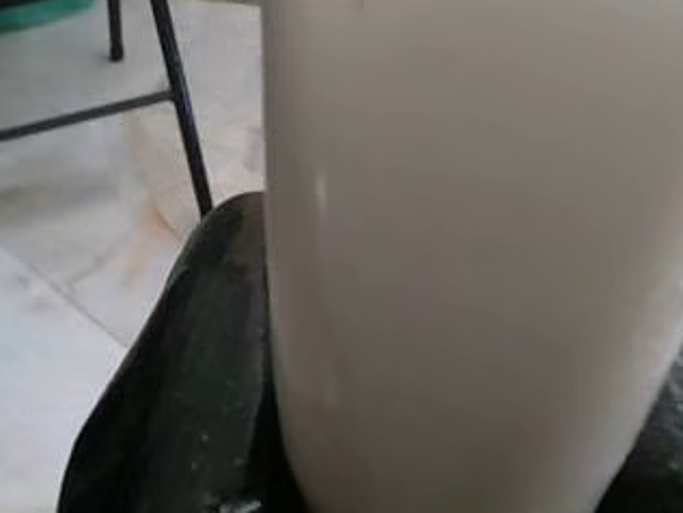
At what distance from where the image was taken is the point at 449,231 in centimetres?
6.5

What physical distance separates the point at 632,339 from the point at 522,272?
1.1 cm

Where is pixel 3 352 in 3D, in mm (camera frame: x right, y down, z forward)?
(-382, 108, 960)

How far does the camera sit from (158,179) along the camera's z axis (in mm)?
1165

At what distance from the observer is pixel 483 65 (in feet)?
0.189

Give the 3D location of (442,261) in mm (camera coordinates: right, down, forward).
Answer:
(8, 0, 67)

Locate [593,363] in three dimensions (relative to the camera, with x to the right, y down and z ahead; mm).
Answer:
(20, 8, 70)

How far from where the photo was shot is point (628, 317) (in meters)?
0.068

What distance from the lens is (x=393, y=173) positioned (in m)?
0.064

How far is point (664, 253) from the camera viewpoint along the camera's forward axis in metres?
0.068

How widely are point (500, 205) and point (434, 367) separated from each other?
0.016 meters

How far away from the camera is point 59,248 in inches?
42.11

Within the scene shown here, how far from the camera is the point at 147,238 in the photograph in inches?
43.09

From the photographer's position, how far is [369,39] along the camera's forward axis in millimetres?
60

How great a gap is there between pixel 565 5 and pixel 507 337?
2.6cm

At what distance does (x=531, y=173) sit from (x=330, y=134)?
0.60 inches
